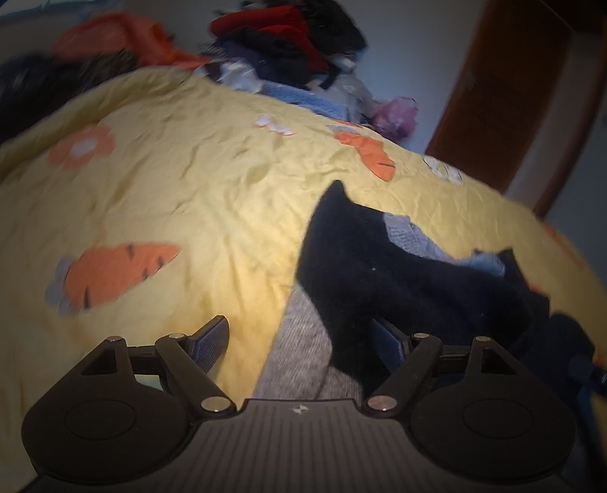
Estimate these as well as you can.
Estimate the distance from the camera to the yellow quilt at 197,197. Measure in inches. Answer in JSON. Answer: {"result_in": 9.0}
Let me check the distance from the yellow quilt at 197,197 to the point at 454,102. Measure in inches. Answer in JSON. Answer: {"result_in": 88.8}
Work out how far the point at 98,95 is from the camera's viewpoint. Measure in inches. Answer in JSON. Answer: {"result_in": 11.4}
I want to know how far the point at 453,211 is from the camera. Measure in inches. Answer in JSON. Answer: {"result_in": 14.8}
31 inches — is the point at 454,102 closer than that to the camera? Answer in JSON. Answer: {"result": false}
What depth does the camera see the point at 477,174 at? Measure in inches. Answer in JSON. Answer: {"result_in": 80.0}
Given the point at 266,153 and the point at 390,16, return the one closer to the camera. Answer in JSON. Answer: {"result": "point at 266,153"}
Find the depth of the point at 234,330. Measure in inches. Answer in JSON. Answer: {"result_in": 6.1}
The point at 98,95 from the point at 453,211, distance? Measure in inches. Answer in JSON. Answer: {"result_in": 21.9}
